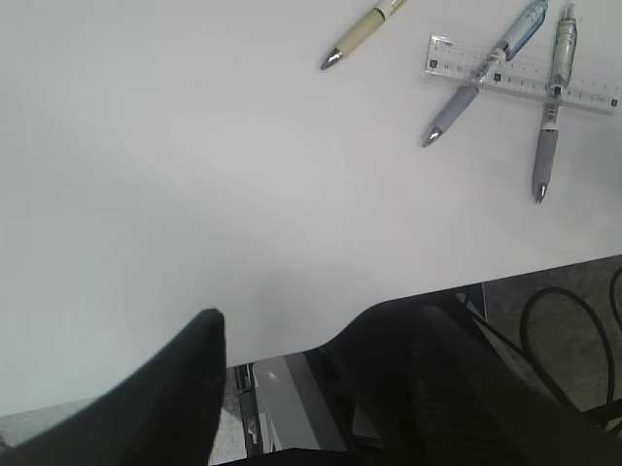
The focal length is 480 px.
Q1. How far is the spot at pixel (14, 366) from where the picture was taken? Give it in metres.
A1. 0.314

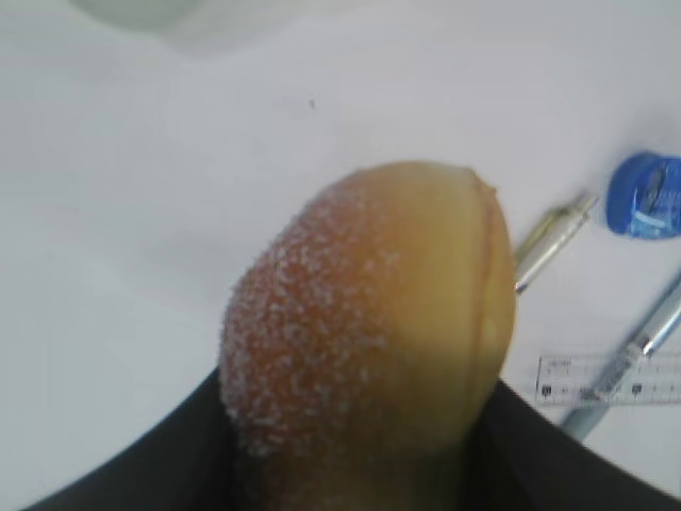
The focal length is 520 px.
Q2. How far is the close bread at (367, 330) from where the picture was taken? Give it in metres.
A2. 0.074

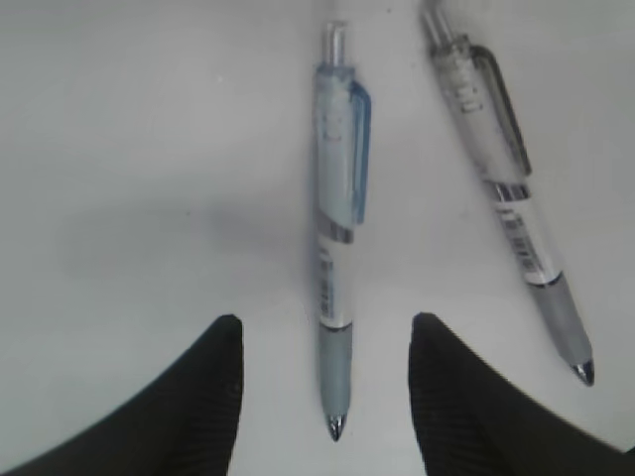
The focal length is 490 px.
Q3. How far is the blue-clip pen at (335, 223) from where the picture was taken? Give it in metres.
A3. 0.150

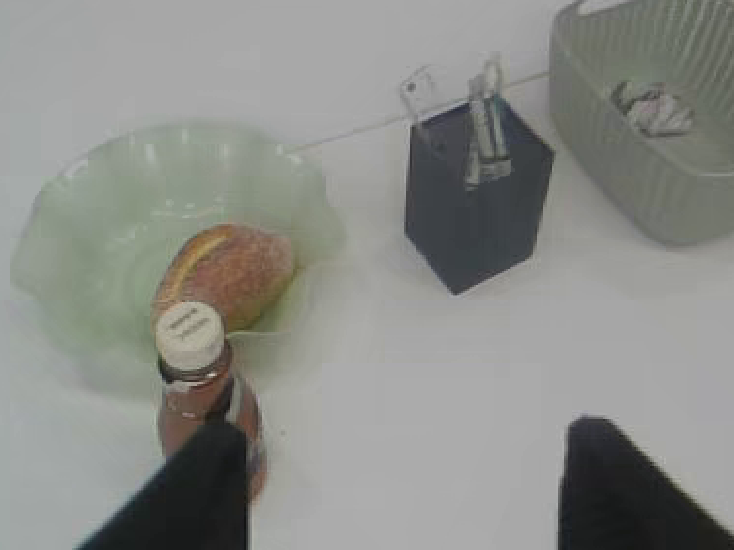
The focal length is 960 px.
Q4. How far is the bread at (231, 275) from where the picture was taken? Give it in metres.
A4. 0.610

